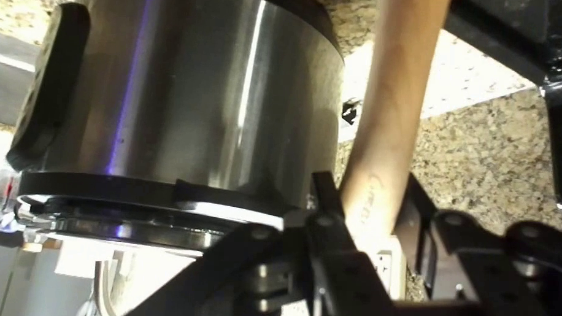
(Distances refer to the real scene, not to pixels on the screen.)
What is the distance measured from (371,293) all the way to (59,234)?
0.250 metres

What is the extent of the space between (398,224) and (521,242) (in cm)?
4.9

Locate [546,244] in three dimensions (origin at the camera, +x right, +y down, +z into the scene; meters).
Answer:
(0.068, 0.022, 0.114)

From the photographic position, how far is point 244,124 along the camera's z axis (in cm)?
28.3

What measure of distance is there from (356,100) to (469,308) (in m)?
0.458

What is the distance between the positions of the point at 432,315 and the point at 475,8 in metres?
0.220

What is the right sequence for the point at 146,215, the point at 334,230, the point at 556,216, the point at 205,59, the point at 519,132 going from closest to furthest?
1. the point at 334,230
2. the point at 146,215
3. the point at 205,59
4. the point at 556,216
5. the point at 519,132

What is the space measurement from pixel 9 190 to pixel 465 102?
1.353 m

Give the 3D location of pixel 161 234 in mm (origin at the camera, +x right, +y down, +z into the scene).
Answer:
(-72, 46, 269)

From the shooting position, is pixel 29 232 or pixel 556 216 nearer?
pixel 556 216

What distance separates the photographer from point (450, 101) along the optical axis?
1.647 ft

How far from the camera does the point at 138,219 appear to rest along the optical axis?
0.262 m

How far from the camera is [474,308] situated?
0.091 m

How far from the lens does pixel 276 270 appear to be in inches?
4.59

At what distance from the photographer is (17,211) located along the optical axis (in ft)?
3.935

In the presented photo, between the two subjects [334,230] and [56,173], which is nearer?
[334,230]

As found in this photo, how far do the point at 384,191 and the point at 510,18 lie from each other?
0.180 metres

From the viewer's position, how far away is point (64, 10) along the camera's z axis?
306 mm

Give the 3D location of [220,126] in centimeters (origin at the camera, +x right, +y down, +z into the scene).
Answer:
(-3.7, -2.0, 27.7)

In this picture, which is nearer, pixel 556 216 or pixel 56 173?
pixel 56 173

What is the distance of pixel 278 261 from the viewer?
117 millimetres

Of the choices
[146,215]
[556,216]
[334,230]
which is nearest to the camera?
[334,230]

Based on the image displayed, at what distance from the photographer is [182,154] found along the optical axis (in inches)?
10.48
